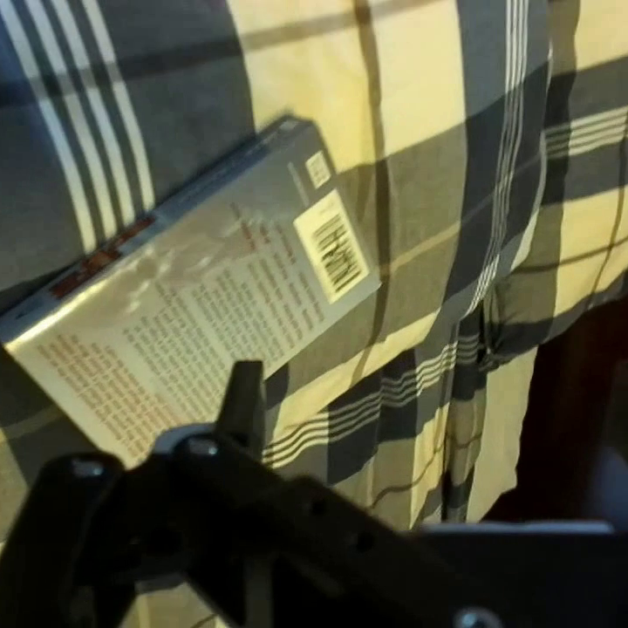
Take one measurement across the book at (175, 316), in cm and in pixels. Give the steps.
Physical size ~ 18.2 cm
Endpoints: (55, 402), (342, 199)
Size in pixels = sqrt((342 - 55)**2 + (402 - 199)**2) = 352 px
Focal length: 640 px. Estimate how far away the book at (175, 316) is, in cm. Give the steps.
Depth = focal length * physical size / size in pixels = 640 * 18.2 / 352 = 33.1 cm
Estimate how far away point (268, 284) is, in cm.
34.8
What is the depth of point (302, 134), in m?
0.323
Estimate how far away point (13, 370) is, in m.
0.290
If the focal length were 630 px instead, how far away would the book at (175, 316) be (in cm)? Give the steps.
Depth = focal length * physical size / size in pixels = 630 * 18.2 / 352 = 32.6 cm
